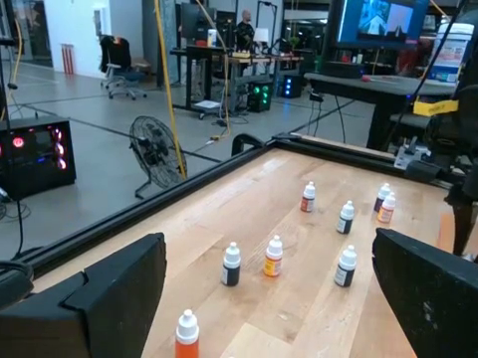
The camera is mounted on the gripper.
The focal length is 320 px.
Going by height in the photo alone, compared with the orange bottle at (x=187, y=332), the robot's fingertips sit higher.
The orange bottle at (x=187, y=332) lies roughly 18.1 cm from the fingertips.
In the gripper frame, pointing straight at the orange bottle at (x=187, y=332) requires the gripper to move down.
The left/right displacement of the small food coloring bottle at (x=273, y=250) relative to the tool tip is 2.9 cm to the right.
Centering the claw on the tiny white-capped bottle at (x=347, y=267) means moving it 10.9 cm to the right and 15.3 cm down.
